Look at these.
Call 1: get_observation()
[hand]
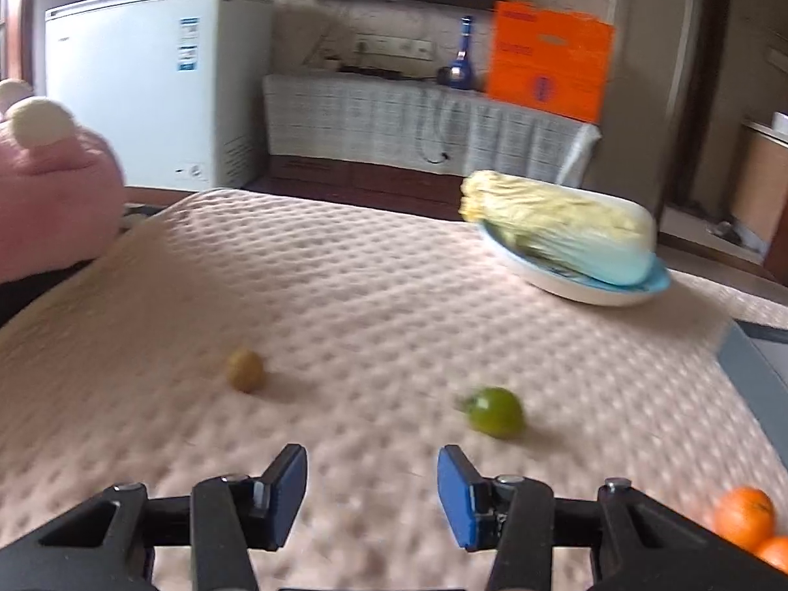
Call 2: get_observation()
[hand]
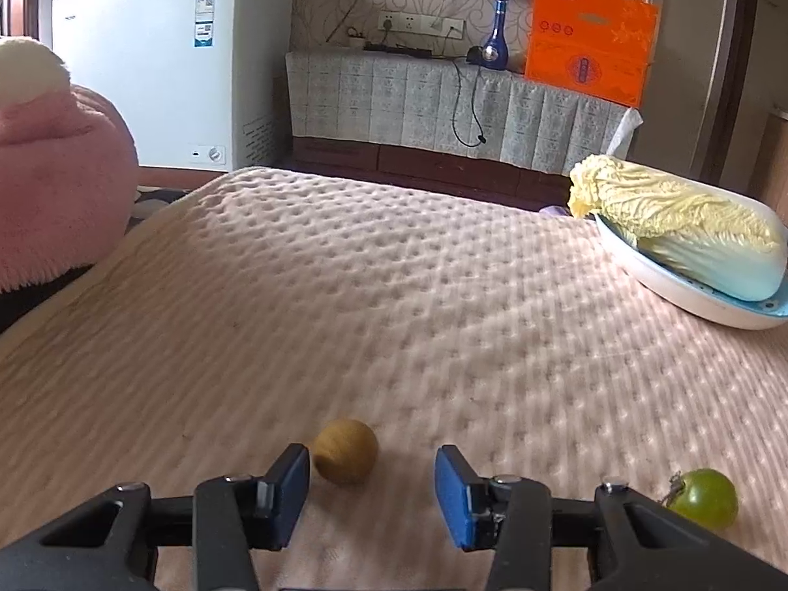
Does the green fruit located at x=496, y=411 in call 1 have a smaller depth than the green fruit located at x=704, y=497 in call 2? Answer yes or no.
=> No
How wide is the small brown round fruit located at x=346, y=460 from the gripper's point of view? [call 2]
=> About 2.4 centimeters
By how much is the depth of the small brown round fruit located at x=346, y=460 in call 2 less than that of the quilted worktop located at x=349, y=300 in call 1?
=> 20.5 centimeters
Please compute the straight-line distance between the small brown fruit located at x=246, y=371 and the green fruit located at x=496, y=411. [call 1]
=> About 14.1 centimeters
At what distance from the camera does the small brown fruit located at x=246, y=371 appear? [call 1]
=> About 27.1 centimeters
